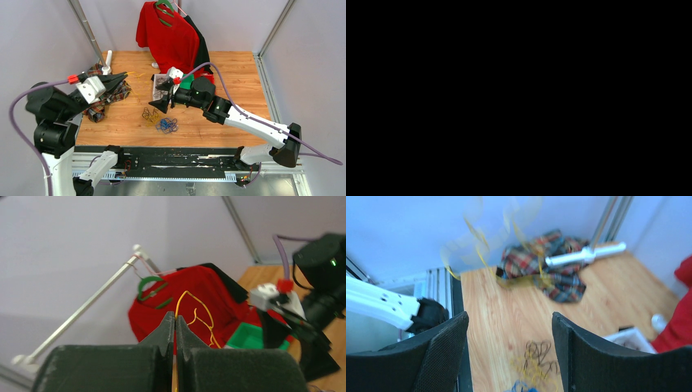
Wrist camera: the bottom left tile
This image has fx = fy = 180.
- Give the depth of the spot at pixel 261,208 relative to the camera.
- 881 mm
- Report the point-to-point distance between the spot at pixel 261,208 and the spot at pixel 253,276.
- 359 mm
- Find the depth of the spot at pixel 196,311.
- 714 mm
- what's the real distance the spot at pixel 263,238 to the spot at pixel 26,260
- 1111 mm
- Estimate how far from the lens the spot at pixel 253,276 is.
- 1032 mm
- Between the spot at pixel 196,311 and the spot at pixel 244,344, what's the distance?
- 248 mm
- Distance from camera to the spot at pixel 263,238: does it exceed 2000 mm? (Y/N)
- N
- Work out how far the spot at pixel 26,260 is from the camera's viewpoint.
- 582 mm
